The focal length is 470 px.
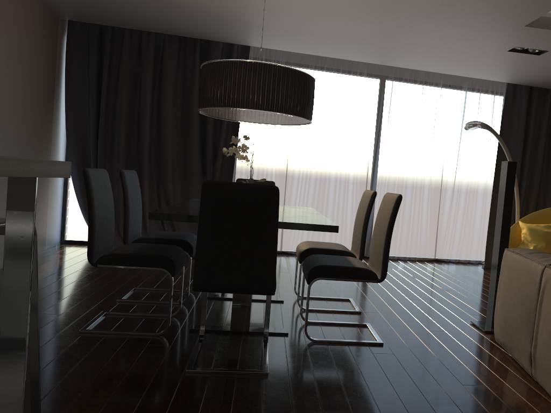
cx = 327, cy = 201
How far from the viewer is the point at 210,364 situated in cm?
248

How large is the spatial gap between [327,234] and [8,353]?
204 inches

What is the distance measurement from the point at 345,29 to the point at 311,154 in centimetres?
196

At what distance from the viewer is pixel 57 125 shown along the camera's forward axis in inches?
208

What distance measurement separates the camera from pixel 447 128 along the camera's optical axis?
6.61 m

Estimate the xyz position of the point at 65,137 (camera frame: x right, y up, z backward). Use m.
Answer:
(-3.07, 0.75, -5.54)

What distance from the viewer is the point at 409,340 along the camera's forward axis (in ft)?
10.3

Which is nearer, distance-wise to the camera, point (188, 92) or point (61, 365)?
point (61, 365)

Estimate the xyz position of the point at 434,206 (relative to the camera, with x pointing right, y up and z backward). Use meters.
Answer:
(1.50, -0.06, -6.64)

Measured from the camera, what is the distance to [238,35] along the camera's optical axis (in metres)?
5.12

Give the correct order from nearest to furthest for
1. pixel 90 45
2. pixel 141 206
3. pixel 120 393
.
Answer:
pixel 120 393
pixel 141 206
pixel 90 45

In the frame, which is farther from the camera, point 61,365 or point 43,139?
point 43,139

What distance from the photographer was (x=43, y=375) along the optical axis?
2194mm

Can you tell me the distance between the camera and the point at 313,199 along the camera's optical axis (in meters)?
6.21

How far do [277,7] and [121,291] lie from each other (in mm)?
2743

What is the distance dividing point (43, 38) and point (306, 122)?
3115 millimetres

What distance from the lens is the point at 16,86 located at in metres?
4.19

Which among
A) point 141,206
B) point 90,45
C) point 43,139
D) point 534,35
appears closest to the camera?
point 141,206

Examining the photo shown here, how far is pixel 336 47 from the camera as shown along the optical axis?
5.27 m

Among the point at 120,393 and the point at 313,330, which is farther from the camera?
the point at 313,330

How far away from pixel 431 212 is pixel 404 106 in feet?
4.97

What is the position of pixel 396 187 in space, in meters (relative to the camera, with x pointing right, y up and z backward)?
(0.95, 0.19, -6.52)

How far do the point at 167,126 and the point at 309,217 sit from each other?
3196 mm
